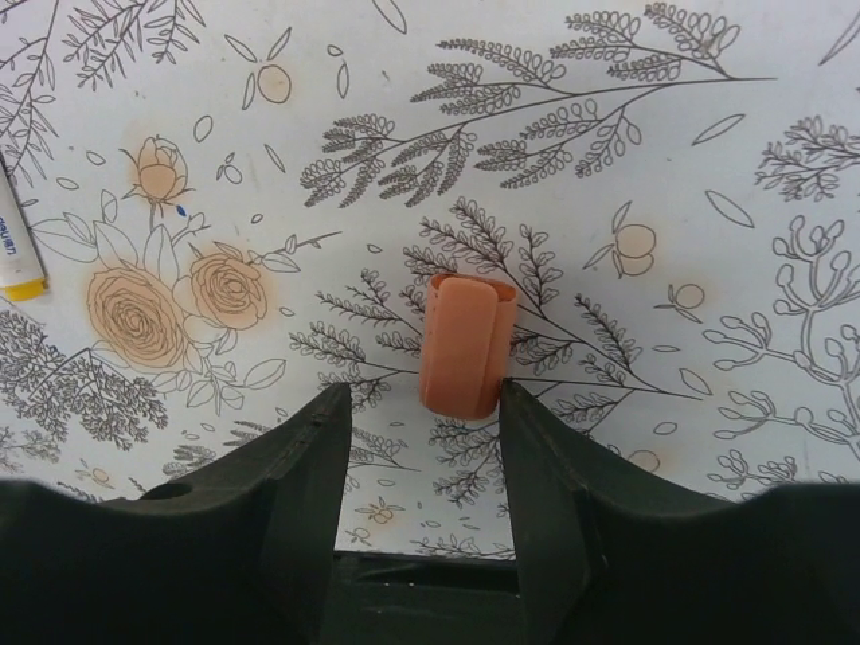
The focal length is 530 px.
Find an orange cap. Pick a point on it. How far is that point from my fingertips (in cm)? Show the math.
Where the fingertips would meet: at (425, 396), depth ≈ 14.9 cm
Orange cap: at (470, 315), depth ≈ 13.3 cm
Forward = object depth − fingertip depth = 13.3 − 14.9 = -1.6 cm
Right of the fingertips ≈ 1.2 cm
Down from the fingertips ≈ -2.2 cm
Straight-line distance = √(forward² + right² + down²) = √((-1.6)² + 1.2² + (-2.2)²) = 3.0 cm
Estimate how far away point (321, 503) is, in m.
0.107
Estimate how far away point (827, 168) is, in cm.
11.4
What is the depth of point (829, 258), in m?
0.122
